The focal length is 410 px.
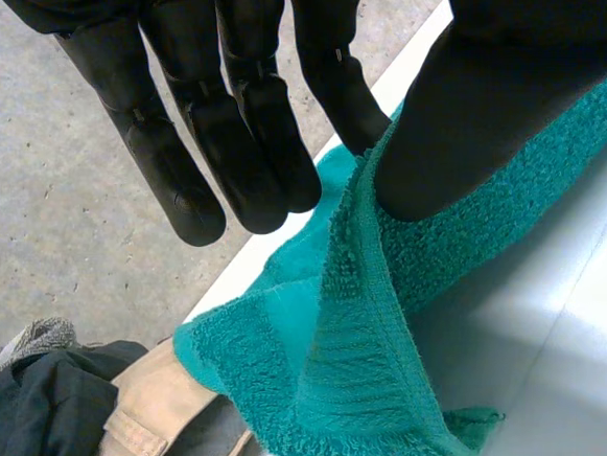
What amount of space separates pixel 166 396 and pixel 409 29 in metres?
0.798

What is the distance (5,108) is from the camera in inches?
21.46

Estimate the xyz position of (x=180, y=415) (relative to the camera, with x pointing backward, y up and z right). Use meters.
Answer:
(-0.221, -0.102, -0.067)

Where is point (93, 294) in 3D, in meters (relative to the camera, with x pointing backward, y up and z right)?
(-0.584, -0.095, -0.299)

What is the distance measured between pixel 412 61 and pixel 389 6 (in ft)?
0.619

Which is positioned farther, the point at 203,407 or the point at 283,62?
the point at 283,62

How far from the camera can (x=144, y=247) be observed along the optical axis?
611 mm

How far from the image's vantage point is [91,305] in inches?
22.93

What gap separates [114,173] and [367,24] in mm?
520

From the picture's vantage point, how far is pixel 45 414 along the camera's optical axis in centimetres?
21.6

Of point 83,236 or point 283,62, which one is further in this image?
point 283,62

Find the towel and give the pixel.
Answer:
(360,381)

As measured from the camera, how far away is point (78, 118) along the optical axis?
57.8 centimetres

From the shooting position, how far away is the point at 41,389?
0.733ft

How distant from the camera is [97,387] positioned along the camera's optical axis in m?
0.243

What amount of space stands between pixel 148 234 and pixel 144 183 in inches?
3.00

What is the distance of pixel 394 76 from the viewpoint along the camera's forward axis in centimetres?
68.3

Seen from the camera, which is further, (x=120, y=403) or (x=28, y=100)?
(x=28, y=100)
